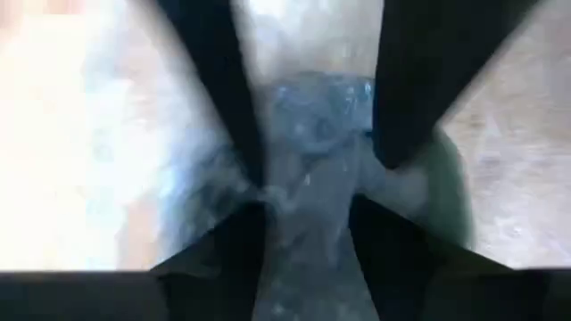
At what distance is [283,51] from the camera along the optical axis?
7.44 inches

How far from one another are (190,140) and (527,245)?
0.810ft

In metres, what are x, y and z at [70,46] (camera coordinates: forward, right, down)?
(0.192, -0.144, -0.077)

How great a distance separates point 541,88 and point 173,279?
0.252 metres

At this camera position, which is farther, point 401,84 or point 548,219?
point 548,219

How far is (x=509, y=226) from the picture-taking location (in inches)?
7.93

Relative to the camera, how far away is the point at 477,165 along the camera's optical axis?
19.8cm

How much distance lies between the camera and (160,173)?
0.198 metres

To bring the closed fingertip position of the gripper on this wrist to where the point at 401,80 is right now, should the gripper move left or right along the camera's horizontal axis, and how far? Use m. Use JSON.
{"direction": "right", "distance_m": 0.025}

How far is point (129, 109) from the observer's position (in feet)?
0.641

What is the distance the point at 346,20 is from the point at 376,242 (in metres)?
0.157

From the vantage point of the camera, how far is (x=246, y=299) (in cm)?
7.4

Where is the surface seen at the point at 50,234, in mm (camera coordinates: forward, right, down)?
(205, -169, 52)

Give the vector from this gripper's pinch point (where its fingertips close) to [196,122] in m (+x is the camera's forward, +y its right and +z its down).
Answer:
(0.085, -0.070, -0.045)

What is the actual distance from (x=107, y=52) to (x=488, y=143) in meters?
0.265

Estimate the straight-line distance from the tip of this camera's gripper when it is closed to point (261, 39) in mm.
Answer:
129

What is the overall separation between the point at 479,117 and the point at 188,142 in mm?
198

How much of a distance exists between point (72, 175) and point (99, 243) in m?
0.052

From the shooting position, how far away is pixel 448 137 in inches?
7.73

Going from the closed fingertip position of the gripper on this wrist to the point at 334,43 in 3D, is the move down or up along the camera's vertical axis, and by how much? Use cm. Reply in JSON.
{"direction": "up", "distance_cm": 9.6}

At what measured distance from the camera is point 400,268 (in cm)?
7.0

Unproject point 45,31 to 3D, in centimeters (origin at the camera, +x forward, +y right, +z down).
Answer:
(19.1, -16.0, -8.7)

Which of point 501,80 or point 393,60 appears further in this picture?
point 501,80

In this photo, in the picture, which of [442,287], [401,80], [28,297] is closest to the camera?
[28,297]

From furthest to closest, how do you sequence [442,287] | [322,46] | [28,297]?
1. [322,46]
2. [442,287]
3. [28,297]

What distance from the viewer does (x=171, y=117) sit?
19.5 cm
